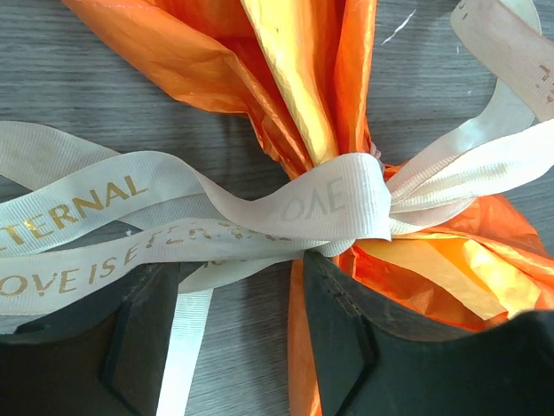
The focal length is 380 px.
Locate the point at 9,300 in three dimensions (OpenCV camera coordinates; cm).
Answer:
(-10.0, 3.4, 13.4)

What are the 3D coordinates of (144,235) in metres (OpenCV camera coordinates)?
(-0.053, 0.011, 0.150)

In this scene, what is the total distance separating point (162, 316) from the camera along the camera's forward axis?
0.386 feet

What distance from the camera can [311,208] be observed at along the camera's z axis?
0.12 m

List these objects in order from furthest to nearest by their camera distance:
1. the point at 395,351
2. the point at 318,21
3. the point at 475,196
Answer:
the point at 475,196 > the point at 318,21 > the point at 395,351

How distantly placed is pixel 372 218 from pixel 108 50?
0.11m

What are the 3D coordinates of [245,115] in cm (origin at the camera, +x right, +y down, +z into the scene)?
(-1.3, -3.8, 15.8)

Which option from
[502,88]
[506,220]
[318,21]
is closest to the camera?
[318,21]

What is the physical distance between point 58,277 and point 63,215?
0.03m

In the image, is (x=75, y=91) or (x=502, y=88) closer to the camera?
(x=75, y=91)

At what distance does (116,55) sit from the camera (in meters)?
0.14

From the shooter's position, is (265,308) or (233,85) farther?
(265,308)

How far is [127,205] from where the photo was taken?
0.14m

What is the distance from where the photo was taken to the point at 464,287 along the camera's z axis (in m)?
0.13

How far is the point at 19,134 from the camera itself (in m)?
0.13

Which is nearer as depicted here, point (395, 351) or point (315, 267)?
point (395, 351)

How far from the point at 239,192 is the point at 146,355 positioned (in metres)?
0.09

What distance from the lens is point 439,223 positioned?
0.14 metres

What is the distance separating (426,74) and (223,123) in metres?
0.12

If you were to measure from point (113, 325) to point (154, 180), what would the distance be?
79 mm

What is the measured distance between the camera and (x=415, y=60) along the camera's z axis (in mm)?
201

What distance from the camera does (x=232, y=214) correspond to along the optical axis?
13.2cm

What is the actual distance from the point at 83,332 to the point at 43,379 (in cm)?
1.5
